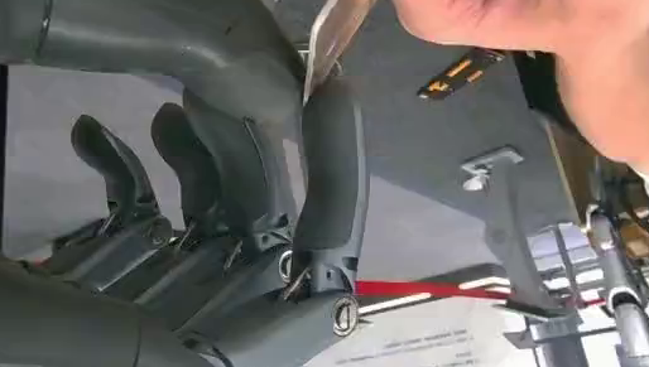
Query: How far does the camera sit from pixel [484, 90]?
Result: That's 2.52 m.
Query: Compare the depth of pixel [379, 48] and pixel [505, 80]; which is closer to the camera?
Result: Pixel [379, 48] is in front.
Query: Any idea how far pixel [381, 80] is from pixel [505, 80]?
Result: About 0.59 m apart.
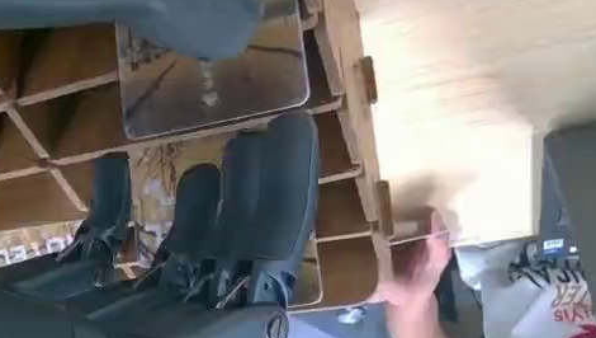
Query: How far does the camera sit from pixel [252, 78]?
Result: That's 0.13 m.
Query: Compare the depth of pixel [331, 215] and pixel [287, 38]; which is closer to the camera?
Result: Pixel [287, 38] is in front.
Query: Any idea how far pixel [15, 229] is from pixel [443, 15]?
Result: About 0.21 m apart.
